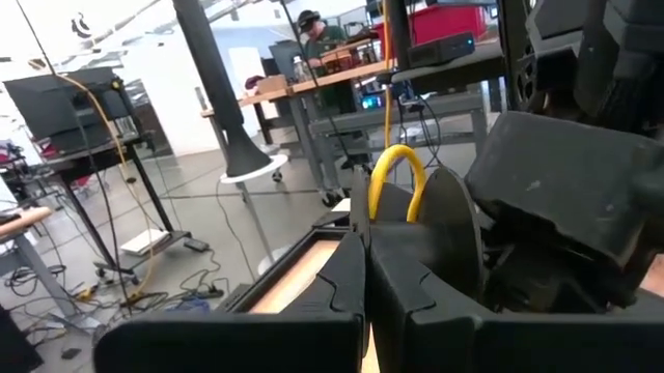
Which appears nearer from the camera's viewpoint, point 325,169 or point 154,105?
point 325,169

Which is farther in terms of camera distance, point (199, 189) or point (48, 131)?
point (199, 189)

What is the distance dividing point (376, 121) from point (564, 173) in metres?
2.211

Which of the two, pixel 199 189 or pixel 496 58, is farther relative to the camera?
pixel 199 189

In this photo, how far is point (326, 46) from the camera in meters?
2.380

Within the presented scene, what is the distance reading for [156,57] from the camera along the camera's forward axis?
490.2 cm

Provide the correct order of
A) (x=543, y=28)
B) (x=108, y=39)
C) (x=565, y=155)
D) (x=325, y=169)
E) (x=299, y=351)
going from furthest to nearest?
(x=108, y=39), (x=325, y=169), (x=543, y=28), (x=565, y=155), (x=299, y=351)

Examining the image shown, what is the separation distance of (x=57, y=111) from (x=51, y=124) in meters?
0.091

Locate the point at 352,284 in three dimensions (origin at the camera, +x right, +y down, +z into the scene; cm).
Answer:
(0.4, 2.0, 6.9)

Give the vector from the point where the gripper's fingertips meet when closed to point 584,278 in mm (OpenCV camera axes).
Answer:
(85, 15, 17)

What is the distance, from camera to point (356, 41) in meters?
2.150

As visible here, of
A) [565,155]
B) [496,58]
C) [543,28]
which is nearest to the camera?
[565,155]

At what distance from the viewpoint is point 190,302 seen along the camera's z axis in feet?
6.576

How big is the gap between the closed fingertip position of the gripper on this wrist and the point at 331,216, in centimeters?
59.0

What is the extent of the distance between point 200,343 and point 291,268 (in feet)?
1.873

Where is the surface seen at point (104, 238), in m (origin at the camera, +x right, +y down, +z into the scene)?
(-1.938, 0.414, 2.800)

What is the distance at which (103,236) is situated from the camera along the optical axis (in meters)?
2.814

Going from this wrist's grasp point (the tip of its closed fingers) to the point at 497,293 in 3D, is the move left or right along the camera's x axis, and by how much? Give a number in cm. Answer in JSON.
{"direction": "right", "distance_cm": 6.0}

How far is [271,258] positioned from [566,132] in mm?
2069

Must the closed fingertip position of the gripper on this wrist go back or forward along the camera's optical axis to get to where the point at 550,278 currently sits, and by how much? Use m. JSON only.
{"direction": "forward", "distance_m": 0.021}

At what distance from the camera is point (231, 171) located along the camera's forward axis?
6.065ft

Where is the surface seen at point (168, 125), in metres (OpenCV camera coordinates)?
(-2.568, -0.987, 5.171)

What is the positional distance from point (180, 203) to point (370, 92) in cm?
274.8

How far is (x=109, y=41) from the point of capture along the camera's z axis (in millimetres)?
4605

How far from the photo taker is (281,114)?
313.2 cm

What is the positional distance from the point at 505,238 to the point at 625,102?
0.068 meters

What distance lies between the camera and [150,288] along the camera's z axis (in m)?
2.310
